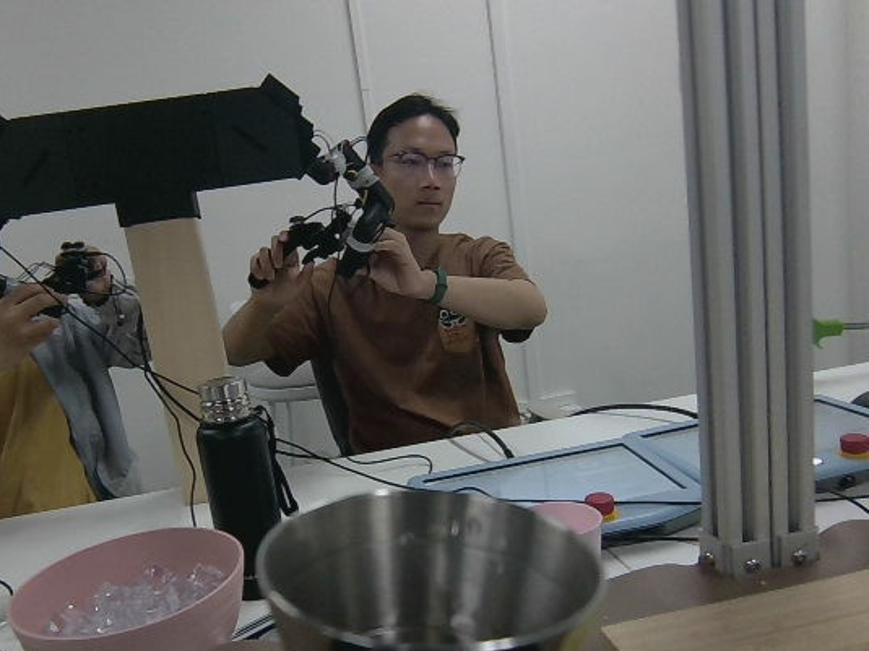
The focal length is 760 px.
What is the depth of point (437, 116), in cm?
146.4
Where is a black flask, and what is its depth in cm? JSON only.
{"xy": [231, 431], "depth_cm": 73.5}
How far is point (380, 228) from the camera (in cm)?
110.3
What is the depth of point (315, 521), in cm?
27.6
